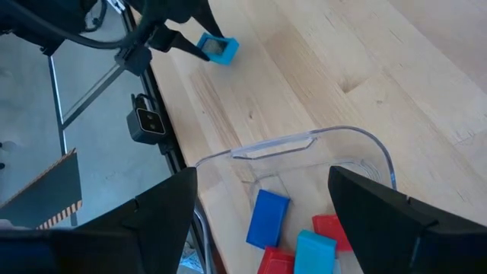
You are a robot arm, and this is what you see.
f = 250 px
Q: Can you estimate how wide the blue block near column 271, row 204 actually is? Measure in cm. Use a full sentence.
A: To grasp the blue block near column 271, row 204, the gripper must open about 3.5 centimetres.
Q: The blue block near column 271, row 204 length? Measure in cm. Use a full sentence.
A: Tip to tip, the blue block near column 271, row 204 measures about 6.1 centimetres.
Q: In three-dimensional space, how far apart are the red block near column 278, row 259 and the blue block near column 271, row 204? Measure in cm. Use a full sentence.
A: The straight-line distance between the red block near column 278, row 259 and the blue block near column 271, row 204 is 5.7 centimetres.
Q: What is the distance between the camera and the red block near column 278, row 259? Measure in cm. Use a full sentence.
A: Along the camera's viewing axis, the red block near column 278, row 259 is 25.0 centimetres out.
